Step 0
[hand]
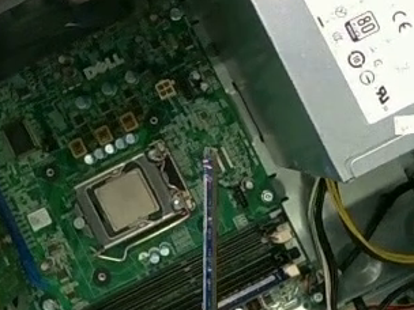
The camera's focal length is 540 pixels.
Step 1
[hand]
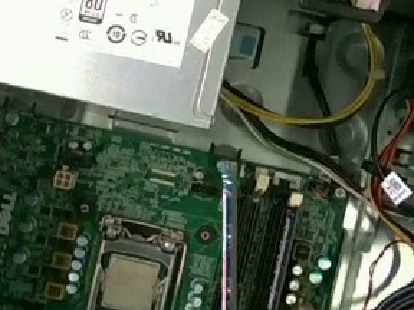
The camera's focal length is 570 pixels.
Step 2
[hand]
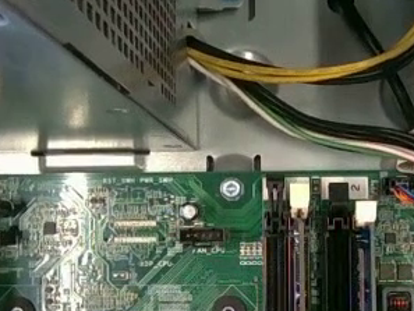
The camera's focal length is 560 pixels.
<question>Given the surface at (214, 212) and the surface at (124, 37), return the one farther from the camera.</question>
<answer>The surface at (214, 212).</answer>
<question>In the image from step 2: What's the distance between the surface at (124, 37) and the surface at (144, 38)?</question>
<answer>0.019 metres.</answer>
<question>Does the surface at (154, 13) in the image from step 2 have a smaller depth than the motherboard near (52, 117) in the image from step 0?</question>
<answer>Yes.</answer>
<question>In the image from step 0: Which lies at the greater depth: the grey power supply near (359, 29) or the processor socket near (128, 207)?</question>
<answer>The processor socket.</answer>
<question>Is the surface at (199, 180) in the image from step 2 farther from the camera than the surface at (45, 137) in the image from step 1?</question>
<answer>No.</answer>
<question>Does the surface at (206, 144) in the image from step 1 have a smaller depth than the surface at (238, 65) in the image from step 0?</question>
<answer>No.</answer>
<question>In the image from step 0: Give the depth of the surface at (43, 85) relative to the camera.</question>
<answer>0.344 metres.</answer>
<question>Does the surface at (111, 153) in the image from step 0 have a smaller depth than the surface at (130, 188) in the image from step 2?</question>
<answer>No.</answer>
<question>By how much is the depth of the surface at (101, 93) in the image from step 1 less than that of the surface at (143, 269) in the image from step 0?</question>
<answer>0.145 metres.</answer>
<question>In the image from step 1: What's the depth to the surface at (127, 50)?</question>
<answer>0.204 metres.</answer>
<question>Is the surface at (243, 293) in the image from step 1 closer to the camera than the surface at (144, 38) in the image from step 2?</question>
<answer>No.</answer>
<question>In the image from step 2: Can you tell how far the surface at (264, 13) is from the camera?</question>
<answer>0.210 metres.</answer>
